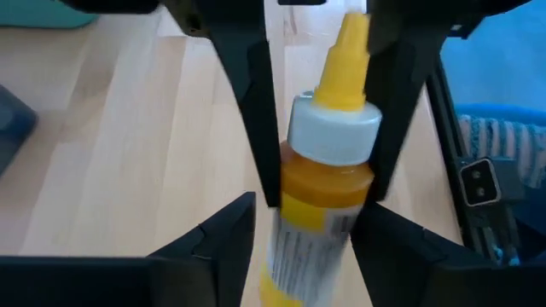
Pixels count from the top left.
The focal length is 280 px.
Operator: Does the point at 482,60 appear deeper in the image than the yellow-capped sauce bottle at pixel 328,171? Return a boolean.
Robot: True
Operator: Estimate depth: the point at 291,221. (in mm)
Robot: 94 mm or so.
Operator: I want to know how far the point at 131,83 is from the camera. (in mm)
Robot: Close to 370 mm.
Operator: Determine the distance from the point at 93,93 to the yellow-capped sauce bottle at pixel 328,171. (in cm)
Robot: I'd say 39.2 cm.
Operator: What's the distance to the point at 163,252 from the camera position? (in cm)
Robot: Looks like 6.1 cm.
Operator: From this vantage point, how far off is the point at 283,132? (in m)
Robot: Close to 0.342 m.
